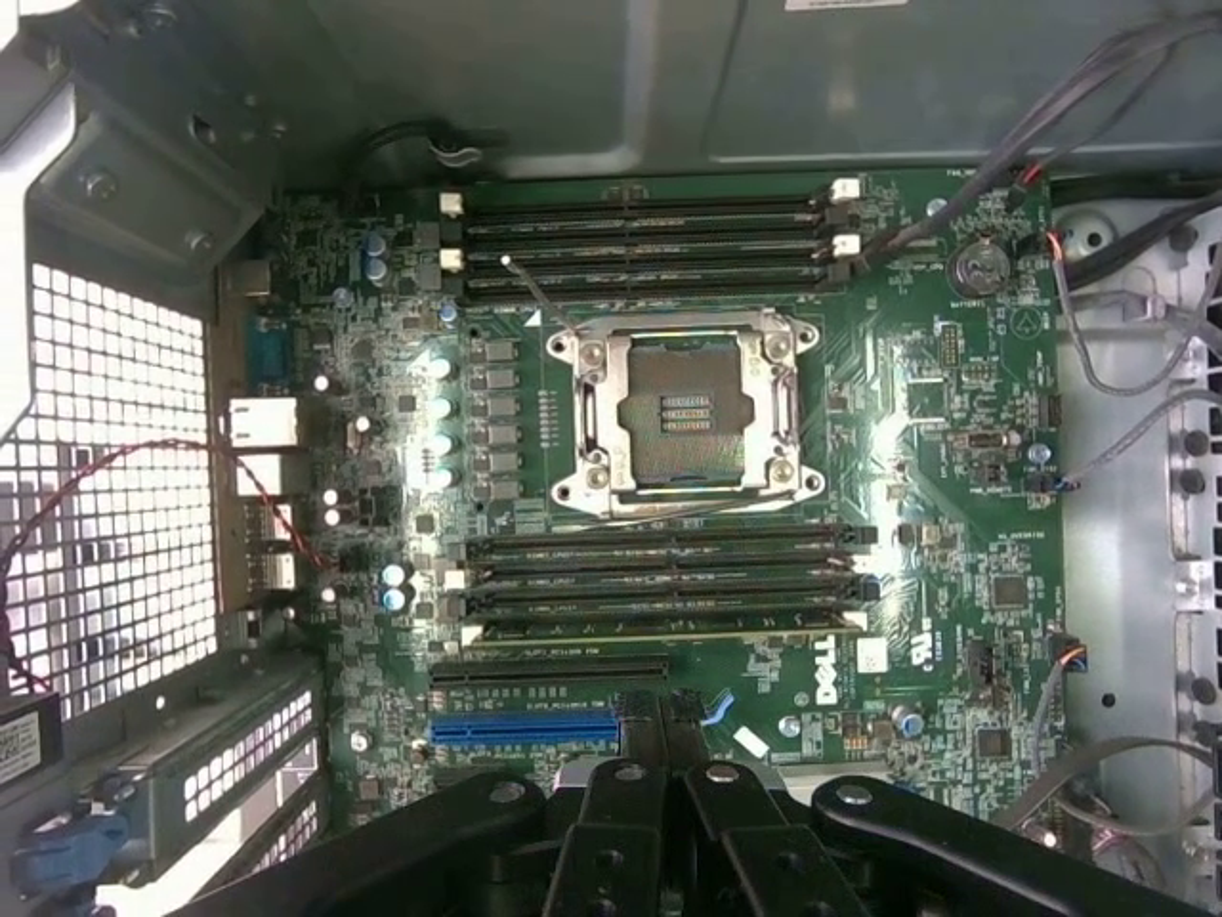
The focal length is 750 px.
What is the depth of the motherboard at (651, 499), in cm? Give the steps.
Real size ≈ 29.2 cm
Opposite edges: (290, 507), (1054, 491)
Apparent size = √((1054 - 290)² + (507 - 491)²) = 764 px
Distance from the camera = focal length × real size / apparent size = 750 × 29.2 / 764 = 28.7 cm
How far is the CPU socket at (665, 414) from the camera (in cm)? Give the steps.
Real size ≈ 8.5 cm
Opposite edges: (576, 419), (799, 409)
Apparent size = √((799 - 576)² + (419 - 409)²) = 223 px
Distance from the camera = focal length × real size / apparent size = 750 × 8.5 / 223 = 28.6 cm
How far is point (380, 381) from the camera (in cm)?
29.1
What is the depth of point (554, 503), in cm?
29.0
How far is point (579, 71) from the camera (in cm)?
22.2
